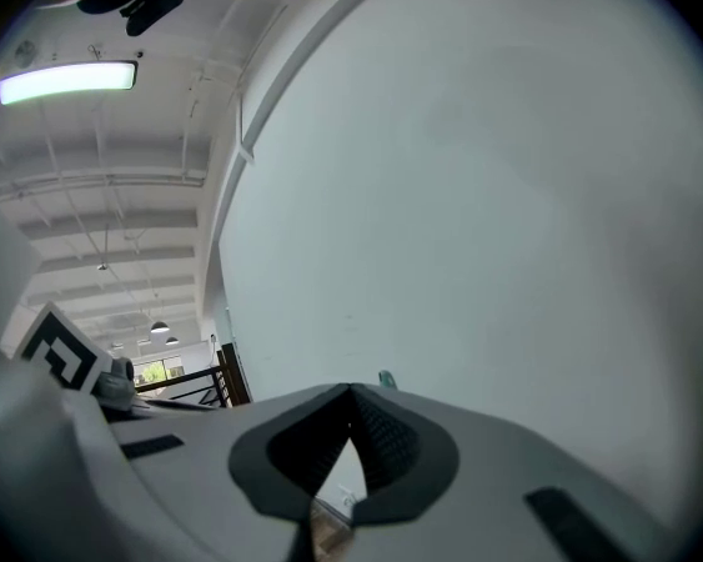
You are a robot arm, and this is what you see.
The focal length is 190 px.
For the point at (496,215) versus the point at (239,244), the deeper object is the point at (239,244).
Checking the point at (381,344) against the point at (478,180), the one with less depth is the point at (478,180).
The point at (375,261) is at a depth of 0.369 m.
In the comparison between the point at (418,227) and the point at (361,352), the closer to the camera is the point at (418,227).
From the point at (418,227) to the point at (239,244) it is 1.062 m.
